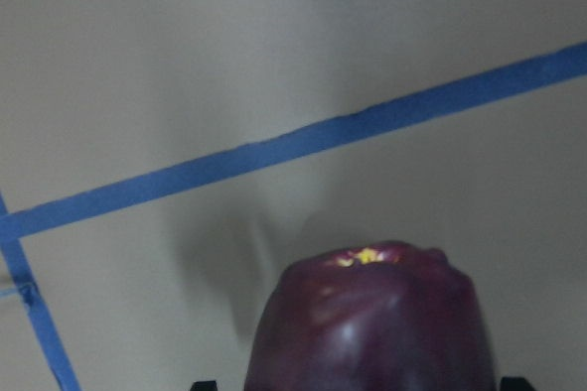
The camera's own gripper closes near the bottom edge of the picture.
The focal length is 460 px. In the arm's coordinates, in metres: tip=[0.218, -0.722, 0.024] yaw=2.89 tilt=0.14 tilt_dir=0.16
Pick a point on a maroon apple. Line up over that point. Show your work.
Maroon apple: at (371, 360)
Going straight down, the gripper lands at: (356, 389)
Offset right in the picture ~ 0.007 m
Offset up in the picture ~ 0.022 m
Picture right, in the arm's axes = (cos(yaw), sin(yaw)) = (cos(2.89), sin(2.89)) = (-0.969, 0.249)
Picture up, in the arm's axes = (-sin(yaw), cos(yaw)) = (-0.249, -0.969)
Move = offset right * picture right + offset up * picture up = 0.007 * (-0.969, 0.249) + 0.022 * (-0.249, -0.969) = (-0.012, -0.020) m
Target = tip + move = (0.218, -0.722) + (-0.012, -0.020) = (0.206, -0.742) m
Length of the move = sqrt((-0.012)**2 + (-0.020)**2) = 0.023 m
Lined up before the move (within 0.02 m)? 0.023 >= 0.02, so no
